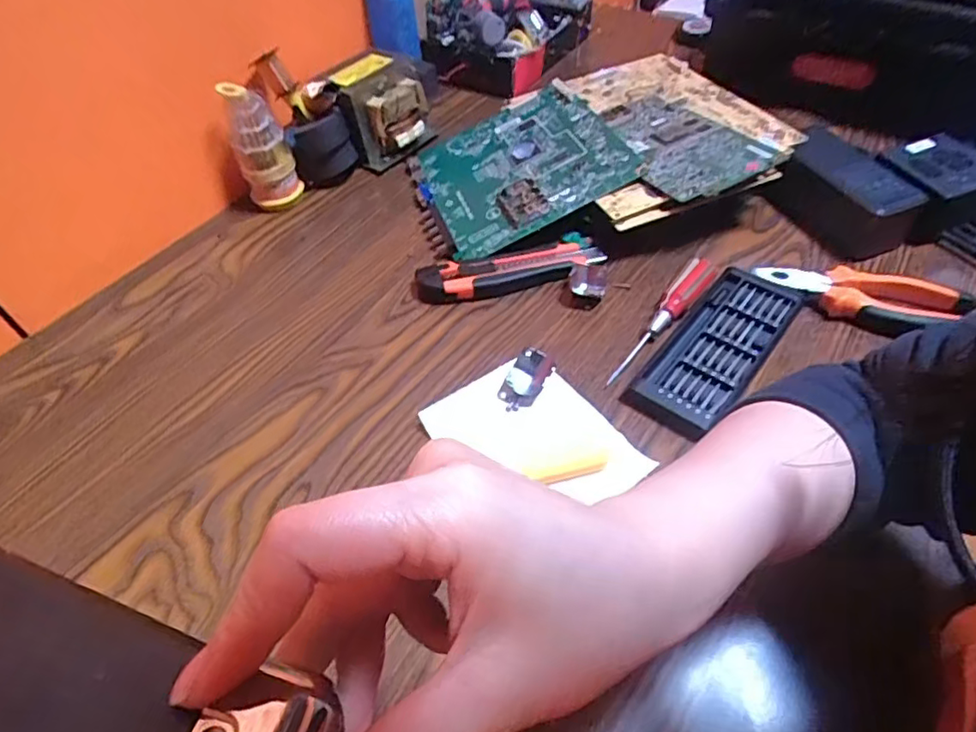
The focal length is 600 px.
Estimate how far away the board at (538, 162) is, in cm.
60.3
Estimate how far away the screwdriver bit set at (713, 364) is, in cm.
45.4
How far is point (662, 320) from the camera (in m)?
0.466
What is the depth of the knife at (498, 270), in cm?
52.3
